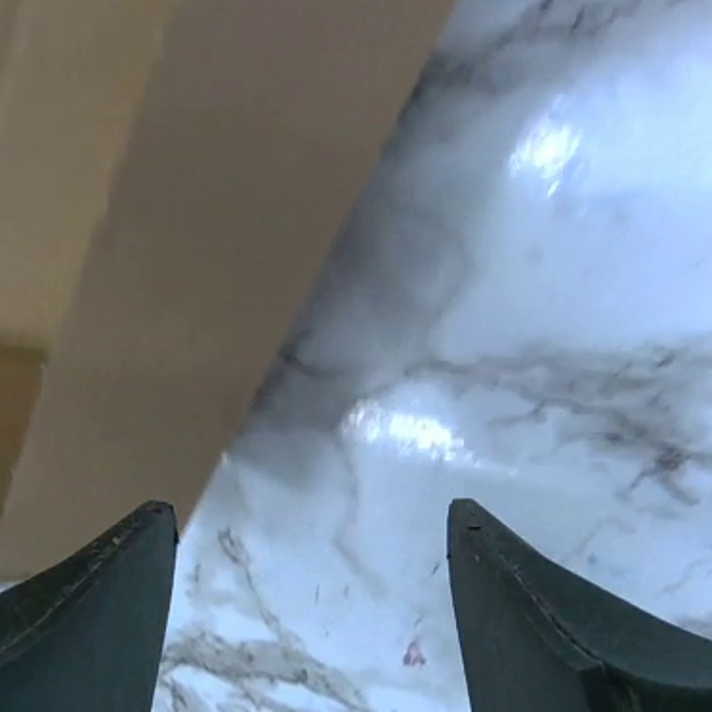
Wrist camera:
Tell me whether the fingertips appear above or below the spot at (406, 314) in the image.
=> The fingertips appear below the spot at (406, 314) in the image.
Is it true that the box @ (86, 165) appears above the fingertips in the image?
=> Yes.
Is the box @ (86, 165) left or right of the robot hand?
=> The answer is left.
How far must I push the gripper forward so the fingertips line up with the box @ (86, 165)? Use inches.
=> It's 4.5 inches.
